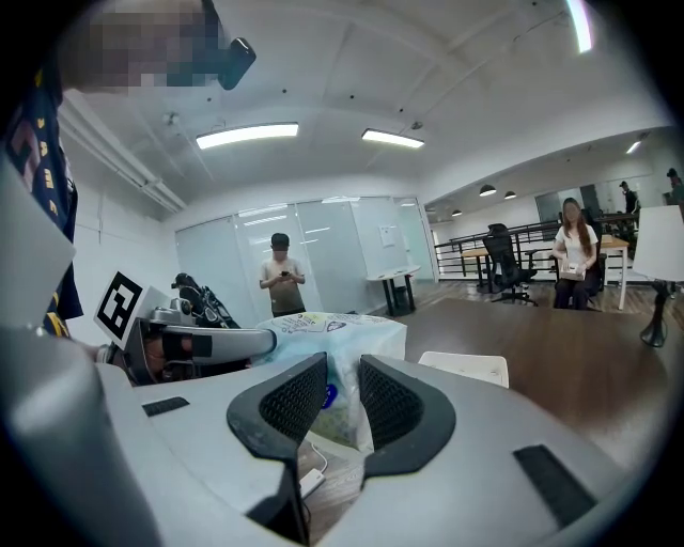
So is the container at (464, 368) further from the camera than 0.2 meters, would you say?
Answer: yes
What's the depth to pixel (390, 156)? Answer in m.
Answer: 3.29 meters
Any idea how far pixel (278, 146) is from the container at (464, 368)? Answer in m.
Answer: 3.55 meters
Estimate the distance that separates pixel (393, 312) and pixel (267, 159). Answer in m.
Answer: 3.66 meters
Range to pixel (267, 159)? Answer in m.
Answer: 2.44 meters
